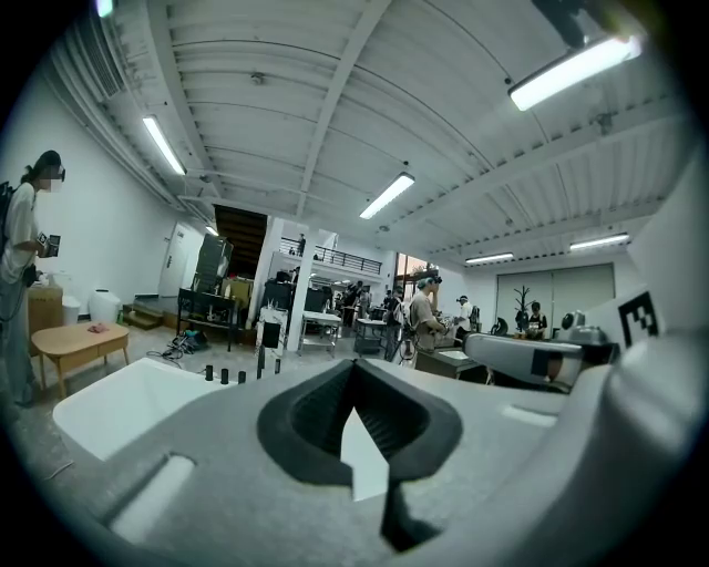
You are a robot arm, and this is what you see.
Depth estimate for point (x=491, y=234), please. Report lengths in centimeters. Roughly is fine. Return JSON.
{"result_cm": 275}
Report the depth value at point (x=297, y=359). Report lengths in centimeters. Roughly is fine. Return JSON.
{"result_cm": 259}
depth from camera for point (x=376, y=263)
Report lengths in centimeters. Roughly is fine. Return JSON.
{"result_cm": 456}
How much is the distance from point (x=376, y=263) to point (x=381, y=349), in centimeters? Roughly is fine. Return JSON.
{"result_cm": 226}
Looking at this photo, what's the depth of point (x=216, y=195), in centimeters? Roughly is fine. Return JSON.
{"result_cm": 242}
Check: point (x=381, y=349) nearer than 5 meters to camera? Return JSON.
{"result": true}
